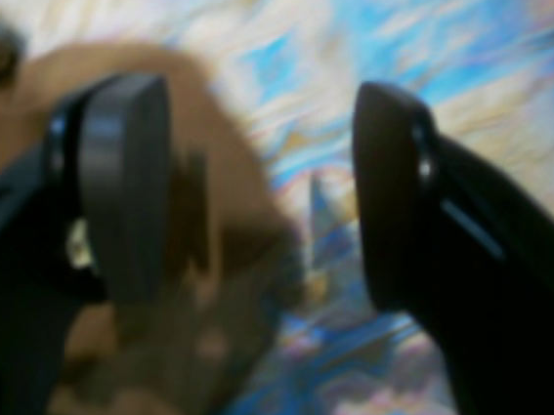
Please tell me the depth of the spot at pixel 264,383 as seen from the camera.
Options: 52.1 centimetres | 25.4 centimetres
25.4 centimetres
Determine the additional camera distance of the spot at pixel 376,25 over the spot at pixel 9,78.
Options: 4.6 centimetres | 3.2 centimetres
4.6 centimetres
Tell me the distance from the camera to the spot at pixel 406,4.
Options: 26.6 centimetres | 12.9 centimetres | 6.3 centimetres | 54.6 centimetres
26.6 centimetres
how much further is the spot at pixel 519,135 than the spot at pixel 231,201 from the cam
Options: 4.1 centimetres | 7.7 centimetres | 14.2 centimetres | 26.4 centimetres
4.1 centimetres
